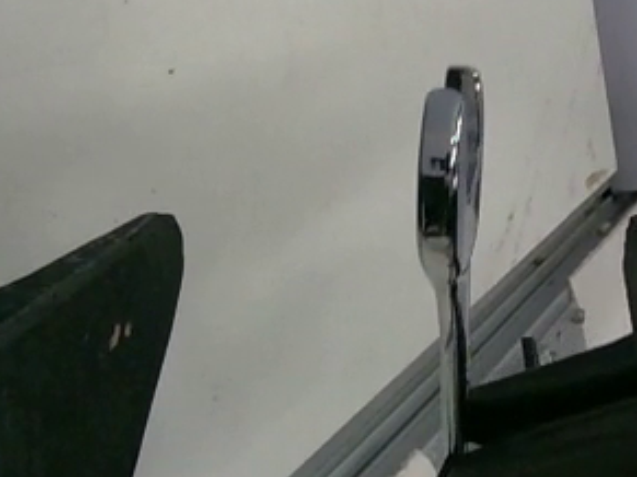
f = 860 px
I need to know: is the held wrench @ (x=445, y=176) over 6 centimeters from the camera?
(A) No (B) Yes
(B) Yes

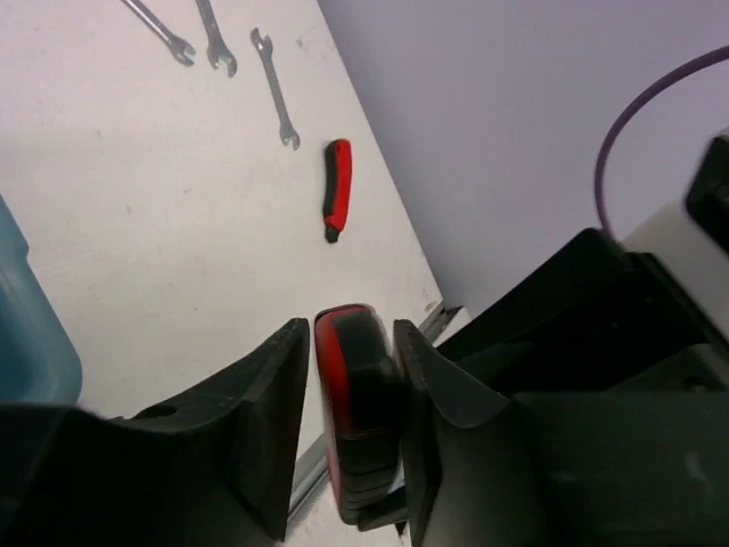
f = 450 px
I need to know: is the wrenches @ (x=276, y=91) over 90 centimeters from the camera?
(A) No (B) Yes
(A) No

